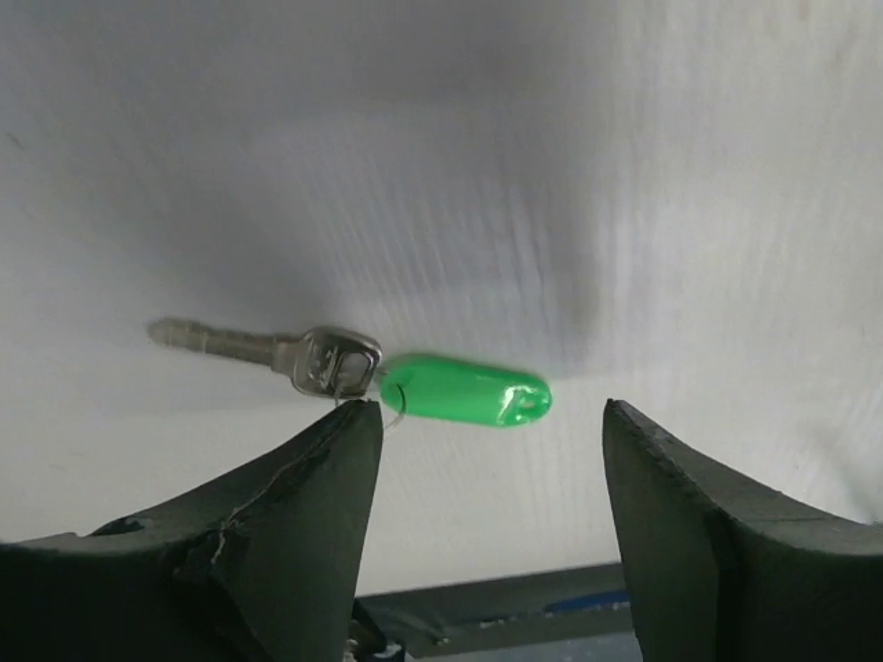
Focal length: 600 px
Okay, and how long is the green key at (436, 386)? 0.045 m
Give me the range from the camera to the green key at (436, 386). 0.151 m
